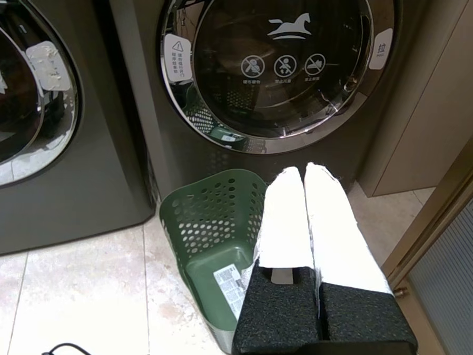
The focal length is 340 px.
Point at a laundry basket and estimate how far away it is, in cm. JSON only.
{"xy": [211, 209], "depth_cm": 93.6}
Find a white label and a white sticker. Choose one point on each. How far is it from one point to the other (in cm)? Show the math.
White label: at (45, 58), depth ≈ 63.7 cm
White sticker: at (176, 43), depth ≈ 65.6 cm
Gap across the image ≈ 24.5 cm
Depth gap = 65.6 - 63.7 = 1.9 cm
Total distance = √(gap across the image² + depth gap²) = √(24.5² + 1.9²) = 24.6 cm
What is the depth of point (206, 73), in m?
0.722
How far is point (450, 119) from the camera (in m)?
0.973
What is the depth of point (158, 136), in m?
0.831
